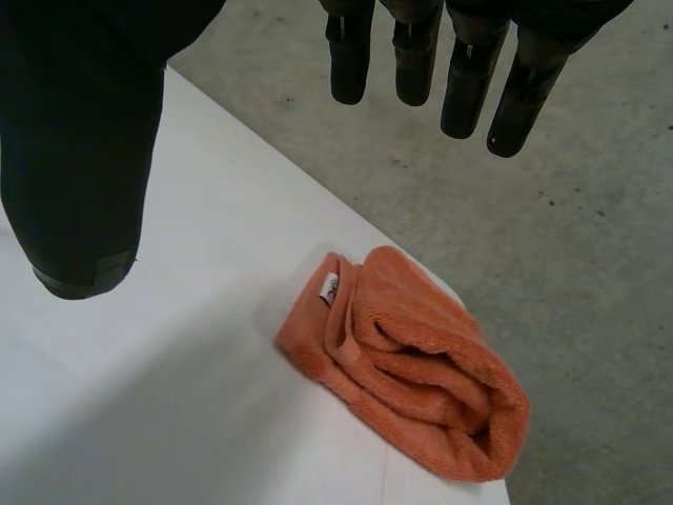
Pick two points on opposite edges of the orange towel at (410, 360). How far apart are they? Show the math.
Physical size ≈ 22.3 cm
Opposite edges: (310, 279), (520, 449)
Size in pixels = √((520 - 310)² + (449 - 279)²) = 270 px
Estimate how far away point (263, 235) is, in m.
0.431
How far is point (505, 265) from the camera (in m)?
0.692
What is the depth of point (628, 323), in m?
0.681
